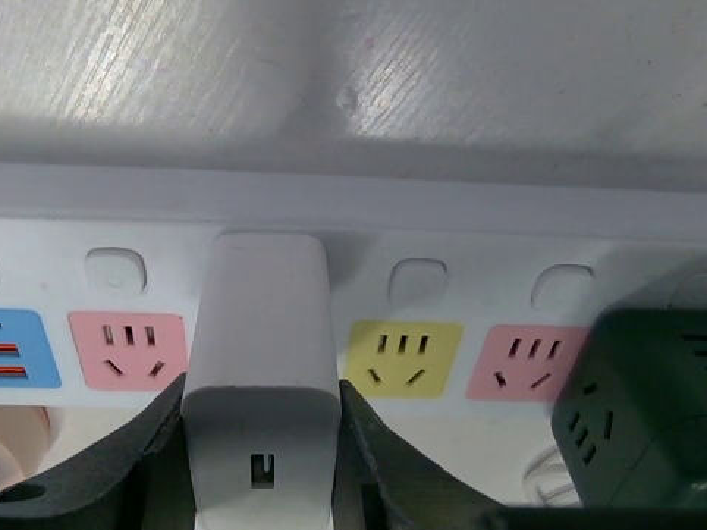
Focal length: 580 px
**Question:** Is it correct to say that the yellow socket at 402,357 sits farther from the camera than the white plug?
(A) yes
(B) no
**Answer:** A

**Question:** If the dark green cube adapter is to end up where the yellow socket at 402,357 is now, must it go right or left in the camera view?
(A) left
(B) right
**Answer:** A

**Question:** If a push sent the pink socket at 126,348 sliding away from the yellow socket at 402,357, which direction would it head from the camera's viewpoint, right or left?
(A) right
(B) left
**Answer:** B

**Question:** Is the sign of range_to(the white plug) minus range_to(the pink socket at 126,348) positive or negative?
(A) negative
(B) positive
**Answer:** A

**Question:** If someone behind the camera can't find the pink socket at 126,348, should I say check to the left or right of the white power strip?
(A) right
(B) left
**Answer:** B

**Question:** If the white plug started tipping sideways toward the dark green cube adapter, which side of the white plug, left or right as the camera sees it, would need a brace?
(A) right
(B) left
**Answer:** A

